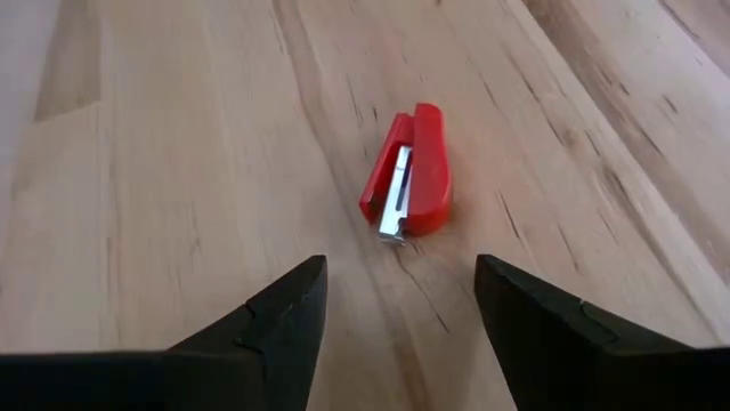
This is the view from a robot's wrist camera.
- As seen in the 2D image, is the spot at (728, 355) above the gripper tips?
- No.
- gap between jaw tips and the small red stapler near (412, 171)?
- The gap is 2.9cm.
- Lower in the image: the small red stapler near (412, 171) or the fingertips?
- The fingertips are lower in the image.
